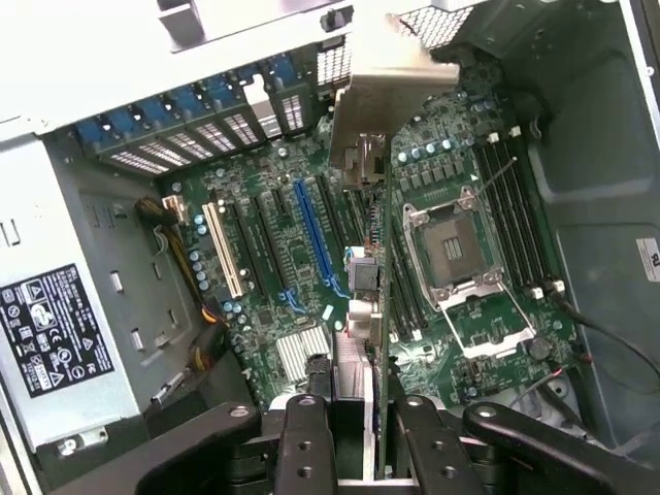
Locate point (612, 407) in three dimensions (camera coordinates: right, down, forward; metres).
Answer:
(0.260, 0.142, 0.368)

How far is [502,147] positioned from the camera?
366 millimetres

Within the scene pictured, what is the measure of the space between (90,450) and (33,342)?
0.226ft

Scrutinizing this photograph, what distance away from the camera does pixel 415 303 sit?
372mm

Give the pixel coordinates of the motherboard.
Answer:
[484, 340]

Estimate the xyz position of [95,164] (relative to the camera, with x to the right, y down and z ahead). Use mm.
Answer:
(-155, -59, 268)

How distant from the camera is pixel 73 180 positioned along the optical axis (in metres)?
0.238

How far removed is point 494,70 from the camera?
36.7 centimetres

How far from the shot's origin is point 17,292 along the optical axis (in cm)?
22.4

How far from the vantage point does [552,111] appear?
12.74 inches

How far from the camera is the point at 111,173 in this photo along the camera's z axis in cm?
28.7

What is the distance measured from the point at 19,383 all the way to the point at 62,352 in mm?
31

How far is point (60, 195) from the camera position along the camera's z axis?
223 mm

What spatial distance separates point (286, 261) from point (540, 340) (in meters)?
0.246

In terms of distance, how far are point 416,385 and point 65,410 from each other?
0.910 ft

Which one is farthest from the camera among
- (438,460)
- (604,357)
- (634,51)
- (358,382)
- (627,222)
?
(604,357)

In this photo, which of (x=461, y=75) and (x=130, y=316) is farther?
(x=461, y=75)

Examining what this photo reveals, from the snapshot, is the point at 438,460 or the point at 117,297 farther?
the point at 117,297
